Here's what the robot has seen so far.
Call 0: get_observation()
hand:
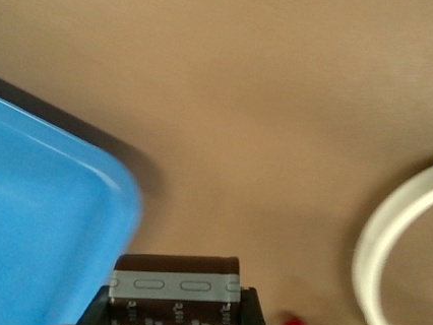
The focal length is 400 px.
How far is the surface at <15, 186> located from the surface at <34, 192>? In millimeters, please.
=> ~14 mm.
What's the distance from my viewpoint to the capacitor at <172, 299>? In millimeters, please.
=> ~138 mm.
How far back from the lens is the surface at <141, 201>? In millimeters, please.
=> ~269 mm.
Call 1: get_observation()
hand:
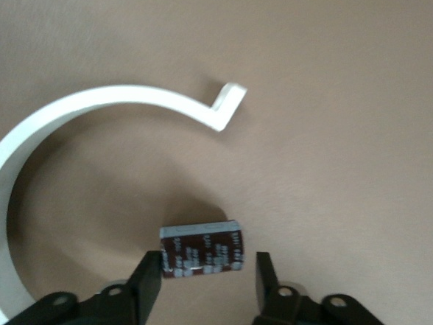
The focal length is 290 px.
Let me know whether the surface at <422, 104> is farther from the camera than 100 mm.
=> Yes.
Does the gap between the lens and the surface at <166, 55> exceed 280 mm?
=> No.
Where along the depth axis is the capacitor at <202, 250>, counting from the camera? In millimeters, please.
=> ~146 mm.
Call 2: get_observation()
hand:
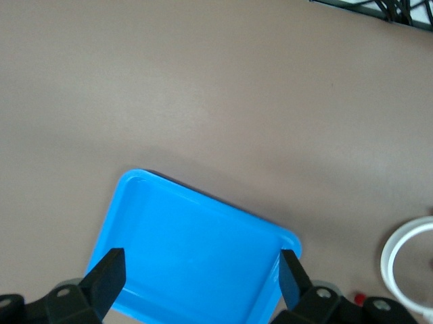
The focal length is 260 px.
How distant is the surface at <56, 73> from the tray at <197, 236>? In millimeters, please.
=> ~387 mm.
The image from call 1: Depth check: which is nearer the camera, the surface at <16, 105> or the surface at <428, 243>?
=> The surface at <16, 105>.
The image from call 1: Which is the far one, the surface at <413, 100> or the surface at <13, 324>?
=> The surface at <413, 100>.
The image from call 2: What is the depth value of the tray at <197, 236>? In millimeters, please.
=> ~476 mm.
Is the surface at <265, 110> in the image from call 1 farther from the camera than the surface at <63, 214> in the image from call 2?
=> No.
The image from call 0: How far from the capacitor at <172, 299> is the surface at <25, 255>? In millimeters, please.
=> ~194 mm.
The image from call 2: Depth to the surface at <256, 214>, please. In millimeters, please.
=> ~467 mm.
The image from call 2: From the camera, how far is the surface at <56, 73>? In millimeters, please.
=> ~464 mm.
